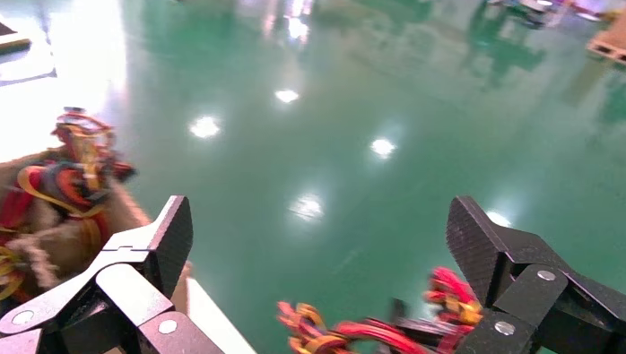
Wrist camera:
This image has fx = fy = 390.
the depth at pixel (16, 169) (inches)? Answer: Estimated at 17.5 inches.
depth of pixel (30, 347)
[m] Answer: Close to 0.073 meters.
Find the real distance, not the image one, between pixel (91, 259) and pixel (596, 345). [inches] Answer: The distance is about 20.0 inches.
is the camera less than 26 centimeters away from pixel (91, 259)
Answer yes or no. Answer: No
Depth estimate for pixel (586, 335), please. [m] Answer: The camera is 0.093 meters from pixel (586, 335).
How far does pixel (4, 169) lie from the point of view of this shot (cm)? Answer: Its depth is about 43.6 centimeters.
